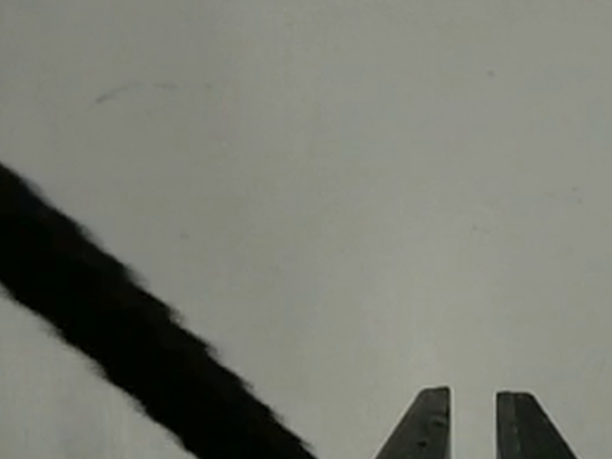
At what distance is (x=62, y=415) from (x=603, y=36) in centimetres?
35.6

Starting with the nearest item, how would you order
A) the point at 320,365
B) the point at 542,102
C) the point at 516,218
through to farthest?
the point at 320,365 → the point at 516,218 → the point at 542,102

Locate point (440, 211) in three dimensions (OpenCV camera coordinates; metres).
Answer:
(0.070, -0.009, 0.477)

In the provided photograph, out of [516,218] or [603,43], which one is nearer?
[516,218]

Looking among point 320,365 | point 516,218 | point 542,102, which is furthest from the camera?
point 542,102

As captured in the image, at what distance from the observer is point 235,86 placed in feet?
1.716

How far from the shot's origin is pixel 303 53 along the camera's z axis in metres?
0.533

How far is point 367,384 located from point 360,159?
0.125 metres

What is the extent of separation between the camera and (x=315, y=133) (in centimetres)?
50.5

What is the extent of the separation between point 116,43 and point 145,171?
0.088 metres

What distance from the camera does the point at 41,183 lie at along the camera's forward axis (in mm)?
497

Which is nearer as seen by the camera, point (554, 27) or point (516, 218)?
point (516, 218)

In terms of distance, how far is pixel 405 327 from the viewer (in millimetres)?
446

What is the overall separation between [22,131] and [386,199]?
19.1cm

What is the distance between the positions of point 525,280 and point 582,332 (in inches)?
1.52

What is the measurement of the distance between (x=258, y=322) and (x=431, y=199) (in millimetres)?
109

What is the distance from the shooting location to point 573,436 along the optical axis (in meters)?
0.413

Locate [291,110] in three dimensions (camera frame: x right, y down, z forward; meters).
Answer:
(-0.006, -0.064, 0.514)

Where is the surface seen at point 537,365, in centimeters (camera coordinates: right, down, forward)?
(11.0, 6.5, 43.2)

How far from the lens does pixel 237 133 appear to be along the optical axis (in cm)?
50.7

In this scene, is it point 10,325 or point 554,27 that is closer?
point 10,325

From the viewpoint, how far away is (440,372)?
43.3 centimetres

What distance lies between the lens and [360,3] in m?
0.550
